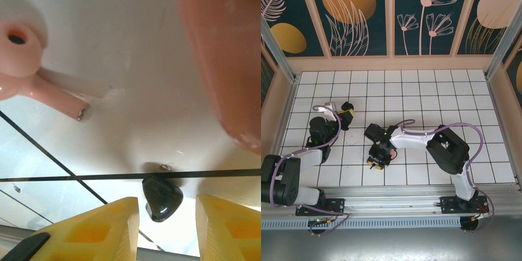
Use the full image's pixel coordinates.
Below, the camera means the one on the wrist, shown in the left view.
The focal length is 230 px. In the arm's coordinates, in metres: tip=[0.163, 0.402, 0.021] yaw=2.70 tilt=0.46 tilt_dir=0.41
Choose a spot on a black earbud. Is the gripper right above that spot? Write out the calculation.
Black earbud: pixel (161, 197)
Where the gripper would land: (166, 208)
Gap right in the picture ≈ -0.002 m
Gap up in the picture ≈ 0.008 m
Picture right, in the arm's axes = (cos(yaw), sin(yaw)) = (cos(2.70), sin(2.70)) = (-0.904, 0.427)
Picture up, in the arm's axes = (-sin(yaw), cos(yaw)) = (-0.427, -0.904)
Move = gap right × picture right + gap up × picture up = -0.002 × (-0.904, 0.427) + 0.008 × (-0.427, -0.904) = (-0.002, -0.008) m
Goal = tip + move = (0.163, 0.402) + (-0.002, -0.008) = (0.161, 0.394) m
Length of the move = √((-0.002)² + (-0.008)²) = 0.008 m
Lined up (within 0.02 m)? 0.008 < 0.02, so yes
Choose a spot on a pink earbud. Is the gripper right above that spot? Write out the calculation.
Pink earbud: pixel (17, 61)
Where the gripper would land: (166, 208)
Gap right in the picture ≈ -0.033 m
Gap up in the picture ≈ 0.064 m
Picture right, in the arm's axes = (cos(yaw), sin(yaw)) = (cos(2.70), sin(2.70)) = (-0.904, 0.427)
Picture up, in the arm's axes = (-sin(yaw), cos(yaw)) = (-0.427, -0.904)
Move = gap right × picture right + gap up × picture up = -0.033 × (-0.904, 0.427) + 0.064 × (-0.427, -0.904) = (0.003, -0.072) m
Goal = tip + move = (0.163, 0.402) + (0.003, -0.072) = (0.166, 0.330) m
Length of the move = √(0.003² + (-0.072)²) = 0.072 m
Lined up (within 0.02 m)? 0.072 ≥ 0.02, so no
